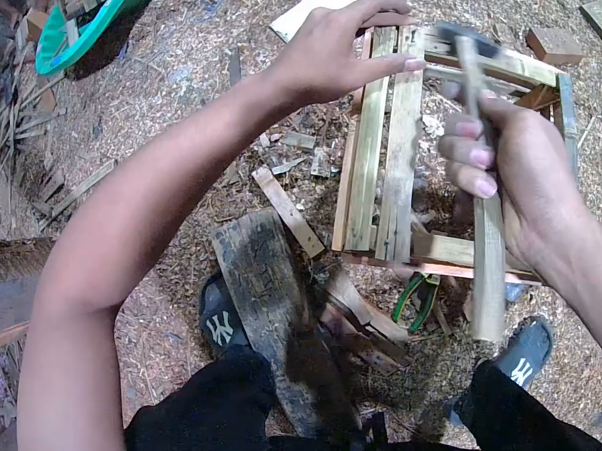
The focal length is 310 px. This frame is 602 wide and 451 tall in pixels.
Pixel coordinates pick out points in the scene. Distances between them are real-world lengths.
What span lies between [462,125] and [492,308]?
0.410ft

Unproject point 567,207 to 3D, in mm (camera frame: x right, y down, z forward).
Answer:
(144, -15, 121)

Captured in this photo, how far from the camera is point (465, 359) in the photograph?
0.461 meters

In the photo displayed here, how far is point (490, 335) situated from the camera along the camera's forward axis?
13.6 cm

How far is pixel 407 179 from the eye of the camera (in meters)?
0.252

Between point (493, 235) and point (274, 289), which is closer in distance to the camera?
point (493, 235)

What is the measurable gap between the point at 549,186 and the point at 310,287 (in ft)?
1.364

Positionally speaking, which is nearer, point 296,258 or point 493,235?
point 493,235

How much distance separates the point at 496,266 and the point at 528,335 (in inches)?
16.92

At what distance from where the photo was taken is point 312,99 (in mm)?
246

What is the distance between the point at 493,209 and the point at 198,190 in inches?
8.26

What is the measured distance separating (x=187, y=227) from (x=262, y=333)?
231mm

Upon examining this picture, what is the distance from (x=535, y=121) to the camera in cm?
13.3

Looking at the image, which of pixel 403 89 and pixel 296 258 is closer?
pixel 403 89

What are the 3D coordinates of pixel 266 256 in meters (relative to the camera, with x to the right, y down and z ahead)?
(-0.053, 0.046, 0.470)

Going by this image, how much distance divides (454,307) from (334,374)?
0.241 m

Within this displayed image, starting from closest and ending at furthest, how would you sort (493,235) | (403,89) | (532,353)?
(493,235) < (403,89) < (532,353)

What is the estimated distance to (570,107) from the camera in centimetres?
21.2

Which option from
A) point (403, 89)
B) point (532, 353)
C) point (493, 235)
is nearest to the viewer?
point (493, 235)

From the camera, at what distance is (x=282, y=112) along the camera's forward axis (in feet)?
0.793

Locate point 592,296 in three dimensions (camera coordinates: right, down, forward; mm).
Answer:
(181, 41, 122)

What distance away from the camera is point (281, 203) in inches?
20.09

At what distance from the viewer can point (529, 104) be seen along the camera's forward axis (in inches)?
11.83
